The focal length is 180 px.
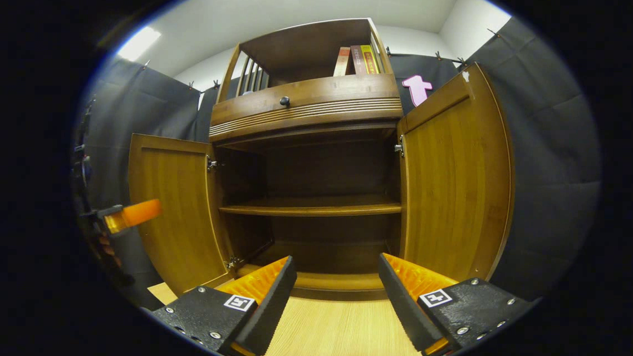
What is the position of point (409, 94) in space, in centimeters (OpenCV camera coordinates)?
(51.4, -53.2, 79.7)

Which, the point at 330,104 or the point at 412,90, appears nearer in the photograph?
the point at 330,104

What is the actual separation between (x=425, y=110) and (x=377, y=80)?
0.722 ft

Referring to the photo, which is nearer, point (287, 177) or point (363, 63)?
point (363, 63)

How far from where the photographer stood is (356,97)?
39.2 centimetres

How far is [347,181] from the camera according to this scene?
786 millimetres

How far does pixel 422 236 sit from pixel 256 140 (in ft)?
1.626

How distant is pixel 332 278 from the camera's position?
1.708 ft

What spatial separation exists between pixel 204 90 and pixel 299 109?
1412 millimetres

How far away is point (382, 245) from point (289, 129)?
2.338 ft

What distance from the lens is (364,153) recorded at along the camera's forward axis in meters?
0.763

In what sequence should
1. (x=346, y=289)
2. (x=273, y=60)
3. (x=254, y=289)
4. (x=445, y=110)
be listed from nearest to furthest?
1. (x=254, y=289)
2. (x=445, y=110)
3. (x=346, y=289)
4. (x=273, y=60)

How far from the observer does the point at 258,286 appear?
9.6 cm

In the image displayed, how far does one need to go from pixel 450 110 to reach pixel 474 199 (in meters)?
0.129

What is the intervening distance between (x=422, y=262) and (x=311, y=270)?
1.477 ft

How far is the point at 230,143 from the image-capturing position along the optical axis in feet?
1.609

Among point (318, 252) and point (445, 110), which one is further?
point (318, 252)

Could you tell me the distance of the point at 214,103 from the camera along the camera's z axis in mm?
1124

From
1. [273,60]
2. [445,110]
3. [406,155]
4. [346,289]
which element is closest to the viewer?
[445,110]

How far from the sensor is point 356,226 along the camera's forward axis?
78.4 cm

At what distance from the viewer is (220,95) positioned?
0.524 m

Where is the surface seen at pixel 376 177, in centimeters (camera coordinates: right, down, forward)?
(26.6, -0.3, 75.4)

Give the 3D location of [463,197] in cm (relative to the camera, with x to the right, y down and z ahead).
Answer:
(17.7, 2.9, 16.0)
